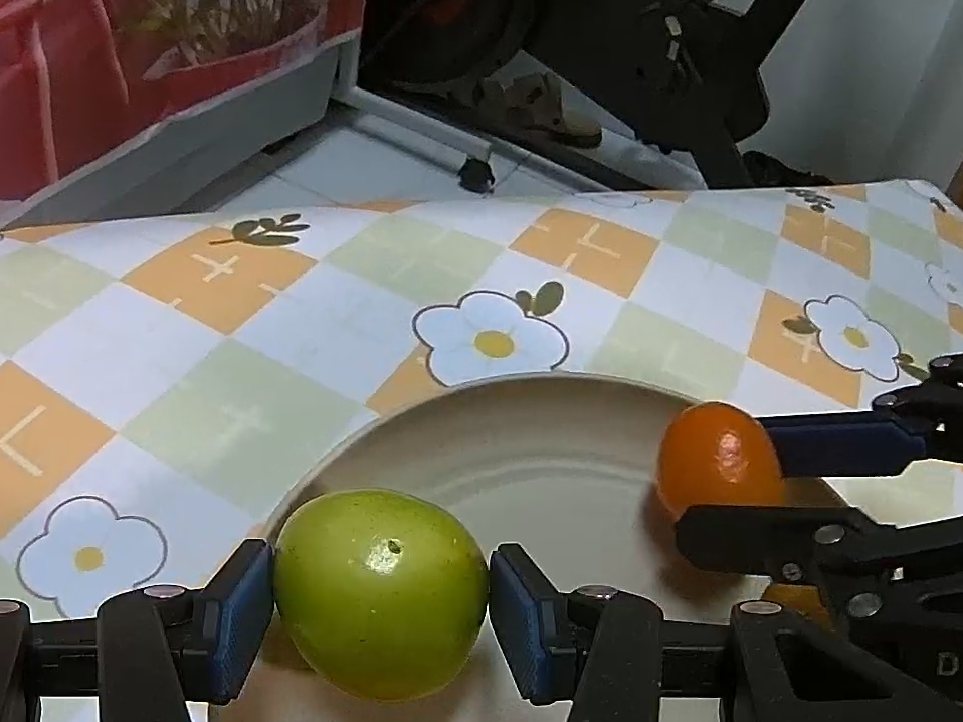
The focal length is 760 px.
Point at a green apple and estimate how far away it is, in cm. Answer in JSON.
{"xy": [380, 592], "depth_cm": 13.5}
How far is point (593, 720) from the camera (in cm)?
7.2
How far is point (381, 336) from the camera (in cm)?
26.9
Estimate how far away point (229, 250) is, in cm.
29.7
